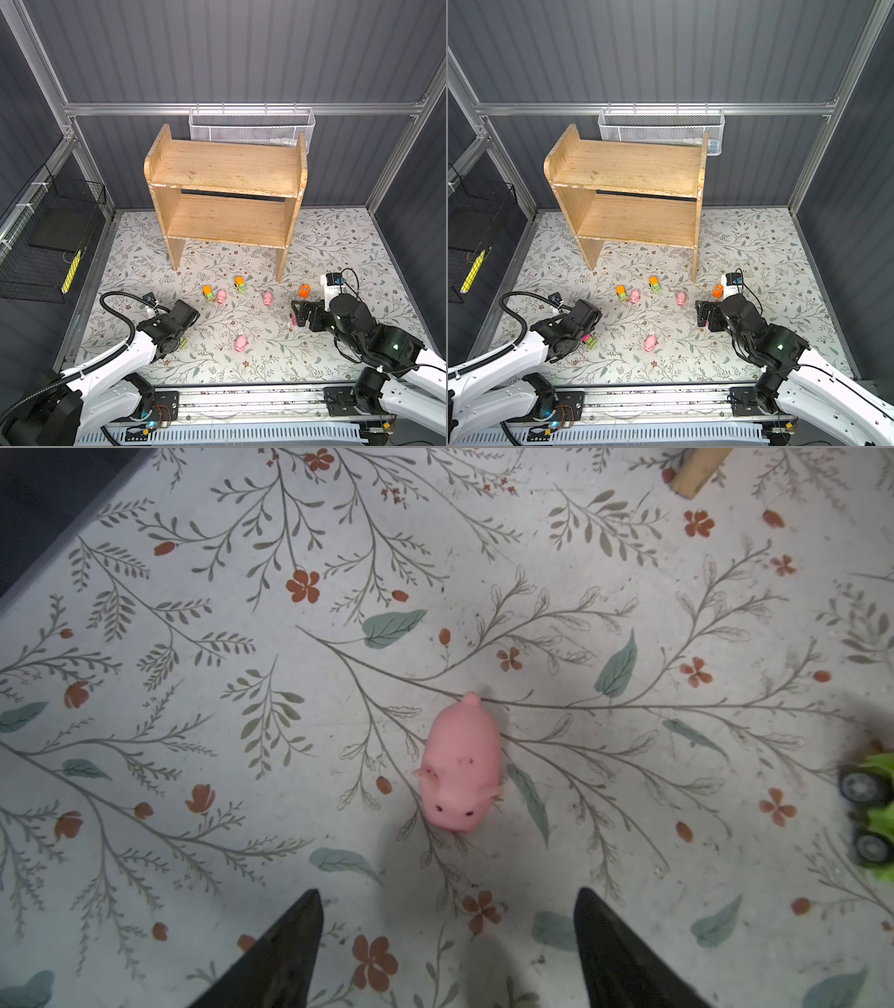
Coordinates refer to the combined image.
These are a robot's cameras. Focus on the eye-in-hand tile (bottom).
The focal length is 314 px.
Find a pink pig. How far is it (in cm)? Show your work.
Position in the image: (460, 766)
Edges: (421, 764), (502, 760)
Span in pixels = sqrt((502 - 421)**2 + (764 - 760)**2) = 81 px
Actual span ~ 3.1 cm
Depth = focal length * actual span / span in pixels = 314 * 3.1 / 81 = 12.0 cm
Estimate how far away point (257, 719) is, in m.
0.145
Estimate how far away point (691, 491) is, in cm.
16.3
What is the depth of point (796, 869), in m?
0.128
